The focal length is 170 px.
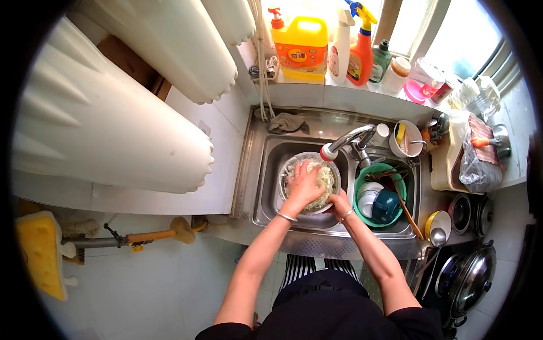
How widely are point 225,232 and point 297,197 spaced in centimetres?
47.6

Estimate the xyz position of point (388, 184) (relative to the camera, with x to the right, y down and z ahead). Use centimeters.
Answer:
(51.0, 4.7, 67.7)

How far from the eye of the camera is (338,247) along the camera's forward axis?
0.57 meters

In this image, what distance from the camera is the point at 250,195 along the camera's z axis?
66.7 centimetres

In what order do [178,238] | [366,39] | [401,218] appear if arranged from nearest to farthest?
[366,39], [178,238], [401,218]

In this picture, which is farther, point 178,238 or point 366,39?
point 178,238

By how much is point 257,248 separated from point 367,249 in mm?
282

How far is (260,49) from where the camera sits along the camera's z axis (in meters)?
0.39

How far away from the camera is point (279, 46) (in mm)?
379

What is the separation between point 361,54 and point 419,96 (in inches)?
11.22

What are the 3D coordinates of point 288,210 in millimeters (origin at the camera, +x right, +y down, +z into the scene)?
(29, 87, 411)

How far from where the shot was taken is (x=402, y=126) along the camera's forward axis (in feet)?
1.67

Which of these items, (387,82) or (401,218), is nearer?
(387,82)

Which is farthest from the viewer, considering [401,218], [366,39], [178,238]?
[401,218]

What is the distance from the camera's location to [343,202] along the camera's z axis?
45.9 cm

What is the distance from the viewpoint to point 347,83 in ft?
1.56

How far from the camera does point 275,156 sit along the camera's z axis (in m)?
0.73

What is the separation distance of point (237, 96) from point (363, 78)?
0.42 metres

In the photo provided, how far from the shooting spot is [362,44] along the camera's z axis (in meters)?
0.32

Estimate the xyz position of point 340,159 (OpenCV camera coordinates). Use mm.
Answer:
(266, -60, 691)

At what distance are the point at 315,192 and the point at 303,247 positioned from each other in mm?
266

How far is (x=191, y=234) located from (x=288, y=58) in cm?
59.7
